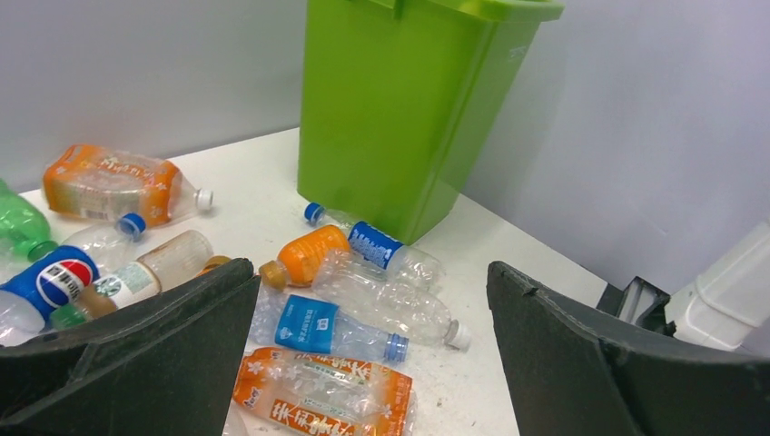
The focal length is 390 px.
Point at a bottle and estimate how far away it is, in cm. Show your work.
Location: (292, 270)
Edges: (272, 286), (339, 229)
Size in the image = sqrt((339 - 272)^2 + (286 - 229)^2) = 88 px
Actual size: about 11.5 cm
Distance from the camera = focal length * actual size / size in the image = 390 * 11.5 / 88 = 51.0 cm
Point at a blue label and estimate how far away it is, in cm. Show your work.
Location: (306, 324)
Edges: (280, 319), (333, 330)
Size in the image = sqrt((333 - 280)^2 + (330 - 319)^2) = 54 px
Actual size: about 6.1 cm
Distance from the camera = focal length * actual size / size in the image = 390 * 6.1 / 54 = 44.1 cm
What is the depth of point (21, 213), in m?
0.46
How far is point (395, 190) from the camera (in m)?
0.56
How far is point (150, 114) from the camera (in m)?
0.63
